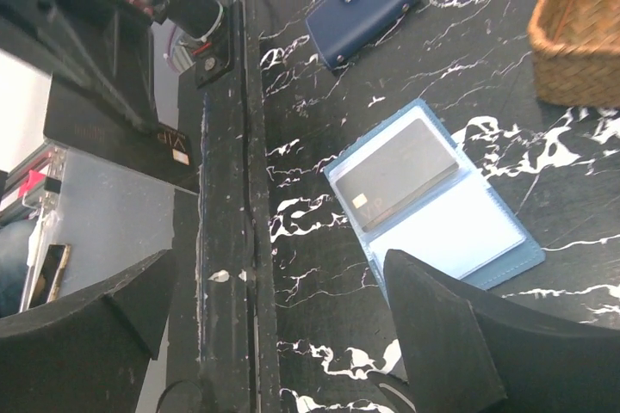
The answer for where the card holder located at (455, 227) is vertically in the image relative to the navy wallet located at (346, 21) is down.
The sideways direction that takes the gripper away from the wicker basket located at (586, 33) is left.
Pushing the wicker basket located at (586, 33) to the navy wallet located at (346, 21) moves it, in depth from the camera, farther
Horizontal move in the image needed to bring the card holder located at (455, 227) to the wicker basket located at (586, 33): right.
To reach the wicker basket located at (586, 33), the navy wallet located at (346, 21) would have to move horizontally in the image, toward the right.
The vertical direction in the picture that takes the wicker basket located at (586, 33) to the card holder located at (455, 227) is down.
